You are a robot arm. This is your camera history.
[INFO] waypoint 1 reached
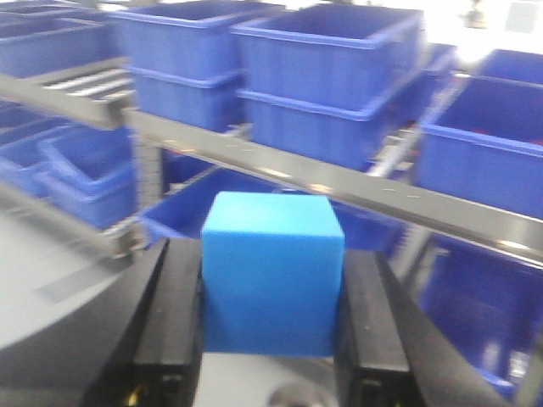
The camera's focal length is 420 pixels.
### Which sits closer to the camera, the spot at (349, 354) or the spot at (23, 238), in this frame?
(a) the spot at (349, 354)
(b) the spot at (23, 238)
a

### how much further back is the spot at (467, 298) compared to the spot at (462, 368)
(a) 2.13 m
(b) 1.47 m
b

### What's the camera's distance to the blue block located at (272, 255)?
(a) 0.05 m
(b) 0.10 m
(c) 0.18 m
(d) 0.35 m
b

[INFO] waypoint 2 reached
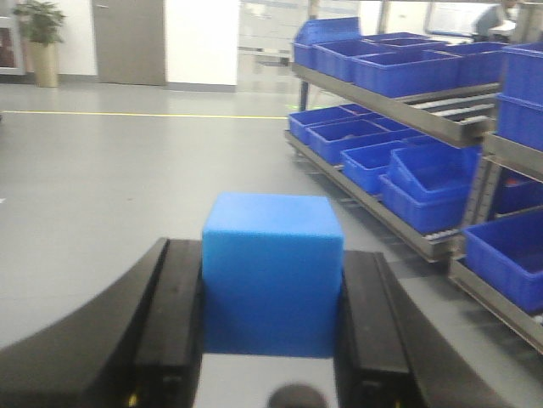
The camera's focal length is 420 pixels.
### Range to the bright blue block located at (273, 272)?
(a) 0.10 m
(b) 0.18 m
a

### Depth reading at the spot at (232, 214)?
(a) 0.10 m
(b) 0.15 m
a

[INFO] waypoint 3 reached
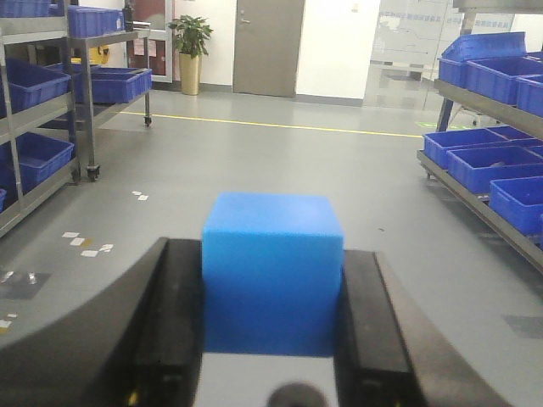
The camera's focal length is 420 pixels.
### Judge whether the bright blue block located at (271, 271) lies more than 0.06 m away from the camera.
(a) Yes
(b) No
a

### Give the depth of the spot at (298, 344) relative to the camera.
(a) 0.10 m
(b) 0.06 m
a

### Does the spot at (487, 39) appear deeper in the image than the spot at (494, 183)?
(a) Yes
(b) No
a

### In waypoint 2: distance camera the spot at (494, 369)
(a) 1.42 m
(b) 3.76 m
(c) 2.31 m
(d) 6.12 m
a

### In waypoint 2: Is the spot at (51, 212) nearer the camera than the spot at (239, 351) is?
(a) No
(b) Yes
a

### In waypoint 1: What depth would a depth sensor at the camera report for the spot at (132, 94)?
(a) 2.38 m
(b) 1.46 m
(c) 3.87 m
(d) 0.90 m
b

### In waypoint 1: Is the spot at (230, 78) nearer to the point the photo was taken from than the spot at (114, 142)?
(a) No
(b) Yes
b

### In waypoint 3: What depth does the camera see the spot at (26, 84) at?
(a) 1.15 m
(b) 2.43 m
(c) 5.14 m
b

